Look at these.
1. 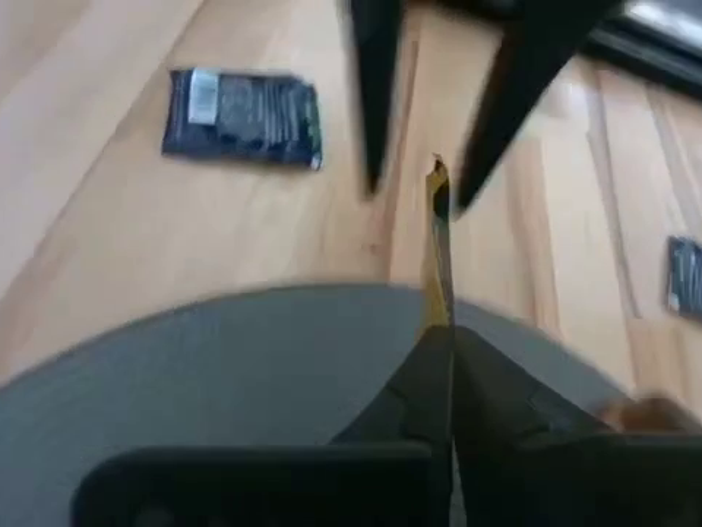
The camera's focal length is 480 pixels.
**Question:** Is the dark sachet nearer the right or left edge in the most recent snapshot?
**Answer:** left

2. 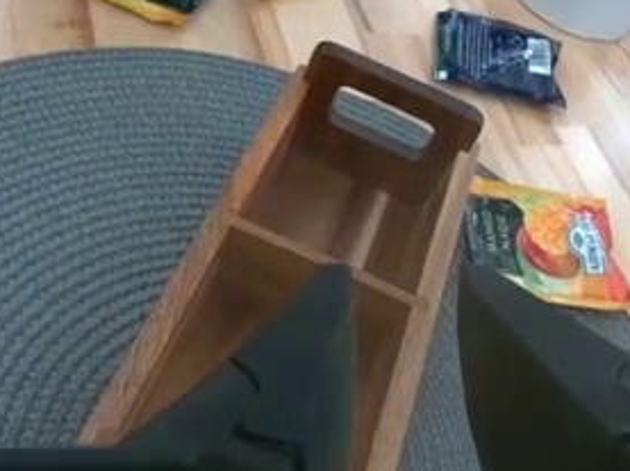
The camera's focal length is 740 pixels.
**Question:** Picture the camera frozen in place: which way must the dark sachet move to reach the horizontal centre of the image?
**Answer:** left

